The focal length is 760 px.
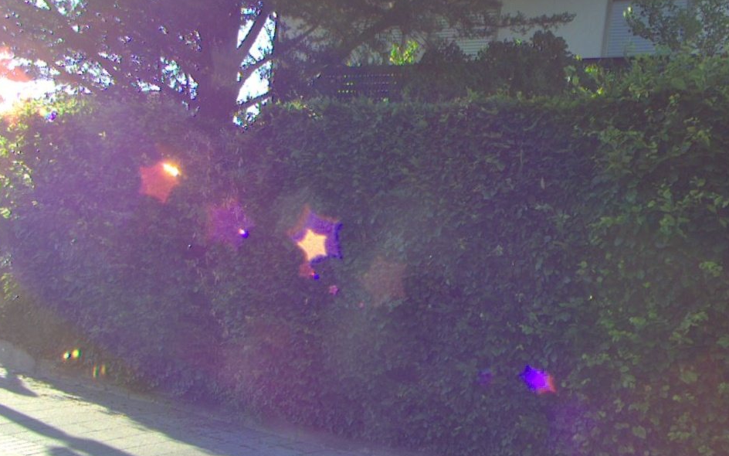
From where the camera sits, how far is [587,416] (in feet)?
17.1

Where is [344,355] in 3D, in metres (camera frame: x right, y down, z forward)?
(-0.16, 1.03, 6.32)

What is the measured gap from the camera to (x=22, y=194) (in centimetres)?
841

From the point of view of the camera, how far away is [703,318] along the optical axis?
15.6 ft

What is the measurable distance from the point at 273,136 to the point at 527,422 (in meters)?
3.23

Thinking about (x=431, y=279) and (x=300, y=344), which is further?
(x=300, y=344)

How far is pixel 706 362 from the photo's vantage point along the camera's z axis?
4858mm

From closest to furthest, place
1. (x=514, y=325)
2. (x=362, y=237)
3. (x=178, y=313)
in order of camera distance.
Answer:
(x=514, y=325) < (x=362, y=237) < (x=178, y=313)

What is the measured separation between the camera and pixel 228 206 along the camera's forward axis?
698cm

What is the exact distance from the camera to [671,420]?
16.3ft

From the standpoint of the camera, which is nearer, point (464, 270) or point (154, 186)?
point (464, 270)

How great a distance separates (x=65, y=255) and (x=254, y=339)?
263 cm

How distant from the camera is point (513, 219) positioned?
5.60m

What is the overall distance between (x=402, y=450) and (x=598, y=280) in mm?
2073

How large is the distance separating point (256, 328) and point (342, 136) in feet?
5.93

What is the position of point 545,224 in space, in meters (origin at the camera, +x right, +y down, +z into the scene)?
(1.31, -0.02, 5.51)

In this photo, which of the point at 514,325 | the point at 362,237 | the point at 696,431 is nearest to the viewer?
the point at 696,431

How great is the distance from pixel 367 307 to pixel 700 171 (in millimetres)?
2619

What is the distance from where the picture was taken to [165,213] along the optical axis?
741cm

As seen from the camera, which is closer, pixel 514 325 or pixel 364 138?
pixel 514 325

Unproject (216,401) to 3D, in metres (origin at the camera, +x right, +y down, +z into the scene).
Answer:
(-1.41, 1.59, 7.19)

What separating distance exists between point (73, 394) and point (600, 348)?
17.6 feet

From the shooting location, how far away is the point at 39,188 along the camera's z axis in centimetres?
806
